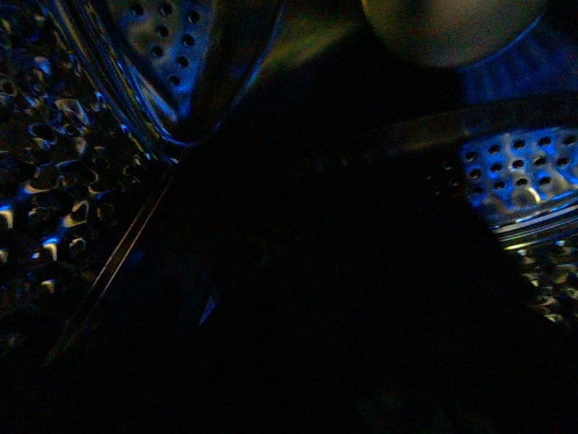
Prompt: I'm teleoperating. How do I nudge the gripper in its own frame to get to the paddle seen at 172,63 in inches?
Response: 4.0 left, 1.3 up, 9.1 forward

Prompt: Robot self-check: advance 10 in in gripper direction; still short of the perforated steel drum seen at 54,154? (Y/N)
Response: N

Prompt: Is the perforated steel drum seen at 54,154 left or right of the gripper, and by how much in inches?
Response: 6.6 left

